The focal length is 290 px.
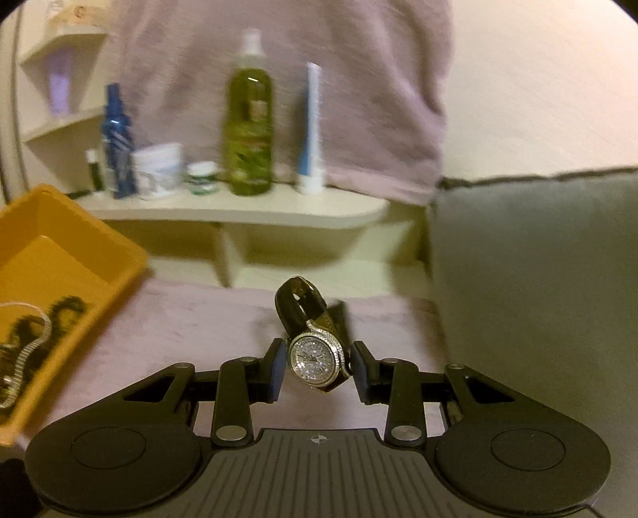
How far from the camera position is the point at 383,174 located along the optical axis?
0.316m

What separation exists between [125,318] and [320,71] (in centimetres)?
33.7

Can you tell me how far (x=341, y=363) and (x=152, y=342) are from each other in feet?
0.704

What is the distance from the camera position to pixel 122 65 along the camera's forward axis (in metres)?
0.256

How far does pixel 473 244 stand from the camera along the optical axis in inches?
8.93

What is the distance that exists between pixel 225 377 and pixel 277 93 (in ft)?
0.980

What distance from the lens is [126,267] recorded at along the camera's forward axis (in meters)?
0.302

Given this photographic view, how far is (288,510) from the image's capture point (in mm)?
36

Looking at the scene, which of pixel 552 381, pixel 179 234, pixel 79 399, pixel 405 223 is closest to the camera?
pixel 552 381

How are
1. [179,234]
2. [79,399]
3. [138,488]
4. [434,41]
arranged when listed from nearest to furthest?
[138,488] → [79,399] → [434,41] → [179,234]

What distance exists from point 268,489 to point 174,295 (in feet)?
1.022

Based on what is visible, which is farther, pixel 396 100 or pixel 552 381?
pixel 396 100

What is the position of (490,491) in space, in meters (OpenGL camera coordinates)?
(0.030, -0.038, -0.034)

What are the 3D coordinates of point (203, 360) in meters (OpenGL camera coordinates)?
(-0.102, -0.079, -0.242)

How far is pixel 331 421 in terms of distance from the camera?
0.201 metres

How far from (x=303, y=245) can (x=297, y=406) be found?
230mm

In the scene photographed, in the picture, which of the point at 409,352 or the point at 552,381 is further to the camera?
the point at 409,352

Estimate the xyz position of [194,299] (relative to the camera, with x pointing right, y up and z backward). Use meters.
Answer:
(-0.137, -0.031, -0.309)

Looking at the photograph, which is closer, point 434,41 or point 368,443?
point 368,443

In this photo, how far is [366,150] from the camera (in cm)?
30.6

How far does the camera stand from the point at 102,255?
0.299 meters

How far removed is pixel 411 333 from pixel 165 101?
1.267 ft

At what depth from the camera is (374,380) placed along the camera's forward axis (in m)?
0.089
